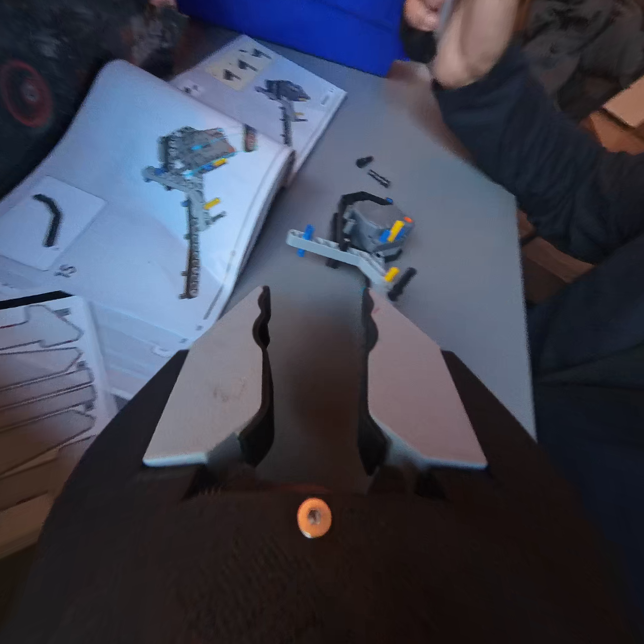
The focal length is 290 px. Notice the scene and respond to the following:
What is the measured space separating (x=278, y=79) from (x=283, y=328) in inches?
11.35

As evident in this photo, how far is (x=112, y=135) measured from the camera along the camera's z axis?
0.570 ft

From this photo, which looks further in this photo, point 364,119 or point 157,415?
point 364,119

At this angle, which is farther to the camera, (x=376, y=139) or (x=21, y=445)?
(x=376, y=139)

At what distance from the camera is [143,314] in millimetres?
155

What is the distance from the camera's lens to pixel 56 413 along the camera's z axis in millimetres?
126

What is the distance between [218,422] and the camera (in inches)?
2.76

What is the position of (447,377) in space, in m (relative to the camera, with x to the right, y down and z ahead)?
(0.036, 0.016, 0.084)

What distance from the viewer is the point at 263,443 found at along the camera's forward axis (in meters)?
0.075

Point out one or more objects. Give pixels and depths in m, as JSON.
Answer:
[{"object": "partly built lego model", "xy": [360, 235], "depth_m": 0.211}, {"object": "blue bin", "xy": [293, 14], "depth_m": 0.310}, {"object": "open instruction booklet", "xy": [152, 180], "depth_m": 0.174}, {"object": "grey table", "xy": [458, 270], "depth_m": 0.273}]

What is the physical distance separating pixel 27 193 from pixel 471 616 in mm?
244

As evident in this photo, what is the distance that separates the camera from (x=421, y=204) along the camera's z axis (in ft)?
0.979

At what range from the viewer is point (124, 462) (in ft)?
0.203

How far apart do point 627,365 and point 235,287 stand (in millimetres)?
297

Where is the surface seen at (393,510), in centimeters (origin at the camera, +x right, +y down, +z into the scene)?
(1.2, 3.3, 5.2)

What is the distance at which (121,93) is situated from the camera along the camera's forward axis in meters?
0.175

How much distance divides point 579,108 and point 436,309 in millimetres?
1141

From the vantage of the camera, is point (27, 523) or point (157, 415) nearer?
point (157, 415)
